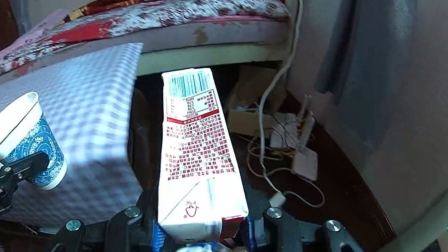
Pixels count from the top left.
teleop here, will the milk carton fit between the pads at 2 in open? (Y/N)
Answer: Y
